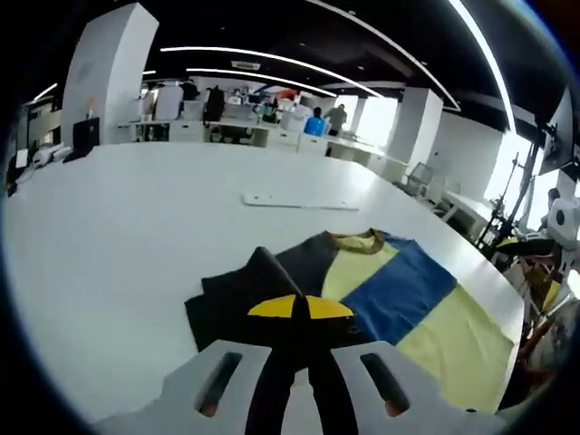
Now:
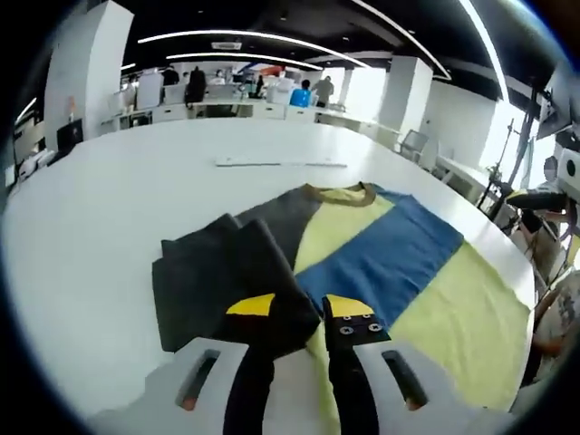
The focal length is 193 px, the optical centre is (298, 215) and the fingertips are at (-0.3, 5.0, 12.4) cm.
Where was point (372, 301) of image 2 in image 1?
[374, 334]
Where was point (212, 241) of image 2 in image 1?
[250, 281]
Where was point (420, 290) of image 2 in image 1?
[413, 326]
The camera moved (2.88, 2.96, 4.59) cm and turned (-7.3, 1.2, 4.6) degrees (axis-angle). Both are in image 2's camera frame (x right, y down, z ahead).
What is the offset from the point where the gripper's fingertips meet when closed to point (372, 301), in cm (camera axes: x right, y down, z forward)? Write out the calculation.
Same point in image 1: (374, 334)
Lens distortion: too large to triangulate
Estimated depth ≈ 14.2 cm
Right of the camera ≈ 6.2 cm
Down from the camera ≈ 7.2 cm
From the fingertips = (right, down, depth) - fingertips = (6.2, 7.2, 14.2) - (-0.3, 5.0, 12.4) = (6.5, 2.2, 1.8) cm
Between the fingers? no
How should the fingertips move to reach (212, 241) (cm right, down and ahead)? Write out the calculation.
Same point in image 1: (250, 281)
Lens distortion: too large to triangulate
Estimated depth ≈ 17.0 cm
Right of the camera ≈ -8.2 cm
Down from the camera ≈ 2.5 cm
From the fingertips = (right, down, depth) - fingertips = (-8.2, 2.5, 17.0) - (-0.3, 5.0, 12.4) = (-7.9, -2.5, 4.6) cm
Between the fingers? no
